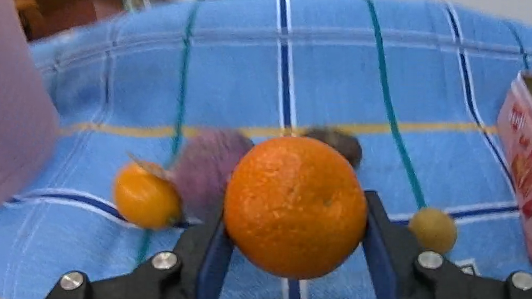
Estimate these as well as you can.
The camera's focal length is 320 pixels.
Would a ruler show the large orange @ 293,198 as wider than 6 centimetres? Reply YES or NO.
NO.
